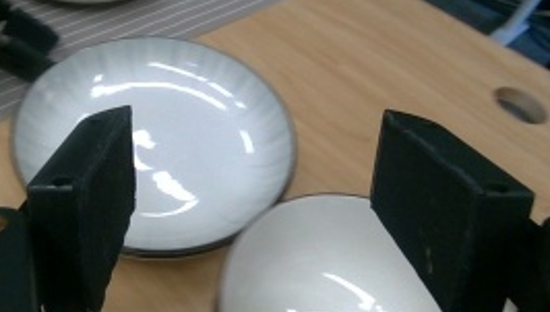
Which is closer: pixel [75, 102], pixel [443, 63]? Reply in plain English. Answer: Should be pixel [75, 102].
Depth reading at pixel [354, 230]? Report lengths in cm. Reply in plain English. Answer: The camera is 21.5 centimetres from pixel [354, 230].
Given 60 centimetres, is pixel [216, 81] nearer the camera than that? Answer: Yes
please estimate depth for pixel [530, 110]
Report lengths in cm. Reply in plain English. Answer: The camera is 45.3 centimetres from pixel [530, 110].
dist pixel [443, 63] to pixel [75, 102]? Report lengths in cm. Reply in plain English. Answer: Straight line: 35.8 centimetres.
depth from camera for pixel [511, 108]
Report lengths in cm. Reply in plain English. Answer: Approximately 45.0 centimetres.
